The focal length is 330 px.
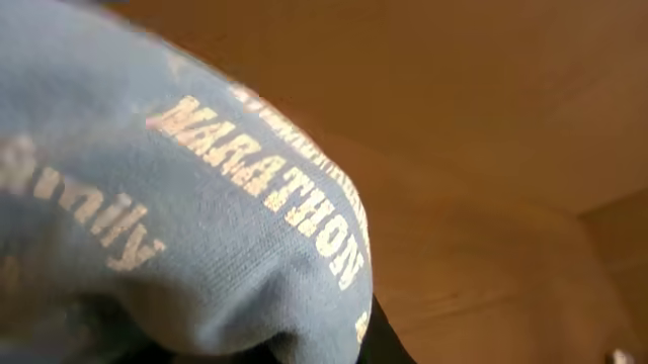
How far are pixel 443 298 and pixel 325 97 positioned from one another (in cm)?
34.6

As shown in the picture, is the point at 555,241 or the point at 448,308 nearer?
the point at 448,308

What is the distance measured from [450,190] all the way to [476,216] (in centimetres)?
7.8

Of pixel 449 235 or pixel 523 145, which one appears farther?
pixel 523 145

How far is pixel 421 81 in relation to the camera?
0.47 m

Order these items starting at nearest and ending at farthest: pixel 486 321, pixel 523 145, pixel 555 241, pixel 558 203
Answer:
pixel 486 321 → pixel 523 145 → pixel 555 241 → pixel 558 203

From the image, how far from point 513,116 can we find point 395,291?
366mm

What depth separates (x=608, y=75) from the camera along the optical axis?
19.19 inches

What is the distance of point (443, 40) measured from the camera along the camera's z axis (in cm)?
41.1

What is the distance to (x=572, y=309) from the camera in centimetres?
70.0

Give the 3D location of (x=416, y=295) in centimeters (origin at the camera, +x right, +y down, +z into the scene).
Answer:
(12.6, 15.6, 45.5)

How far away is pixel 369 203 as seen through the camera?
47.8 centimetres

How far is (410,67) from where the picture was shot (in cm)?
44.6

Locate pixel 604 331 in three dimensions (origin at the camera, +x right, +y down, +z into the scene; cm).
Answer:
(64.0, 34.0, 74.7)

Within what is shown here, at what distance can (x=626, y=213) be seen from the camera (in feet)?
3.07

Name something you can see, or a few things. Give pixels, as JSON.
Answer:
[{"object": "blue fabric", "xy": [183, 203]}]

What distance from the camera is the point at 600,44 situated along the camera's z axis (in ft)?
1.43

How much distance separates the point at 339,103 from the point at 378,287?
0.27 meters
